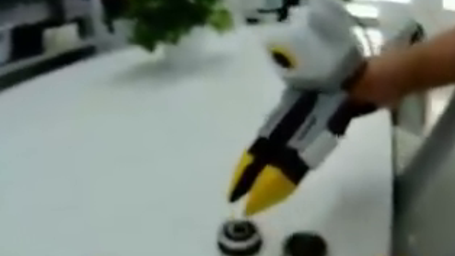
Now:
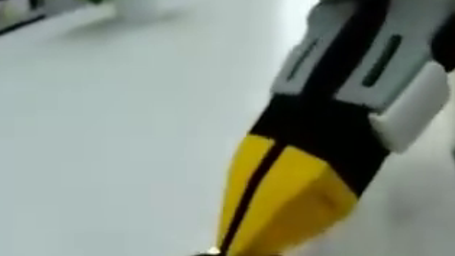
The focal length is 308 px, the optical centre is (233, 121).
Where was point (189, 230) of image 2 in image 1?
[218, 212]
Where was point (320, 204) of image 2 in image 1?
[266, 191]
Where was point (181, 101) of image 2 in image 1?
[218, 140]
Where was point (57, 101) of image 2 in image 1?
[131, 136]
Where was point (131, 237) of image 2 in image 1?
[187, 214]
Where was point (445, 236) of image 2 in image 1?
[362, 226]
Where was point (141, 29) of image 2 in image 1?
[188, 76]
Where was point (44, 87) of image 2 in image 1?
[118, 123]
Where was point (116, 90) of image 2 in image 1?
[174, 130]
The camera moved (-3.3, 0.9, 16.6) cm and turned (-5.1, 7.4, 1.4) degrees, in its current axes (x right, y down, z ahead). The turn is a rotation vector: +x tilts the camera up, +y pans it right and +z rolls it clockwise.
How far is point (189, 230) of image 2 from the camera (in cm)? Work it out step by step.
Same point in image 1: (218, 212)
Lens distortion: too large to triangulate
Depth ≈ 16.7 cm
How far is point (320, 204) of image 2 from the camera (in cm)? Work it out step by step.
Same point in image 1: (266, 191)
Lens distortion: too large to triangulate
Depth ≈ 9.4 cm
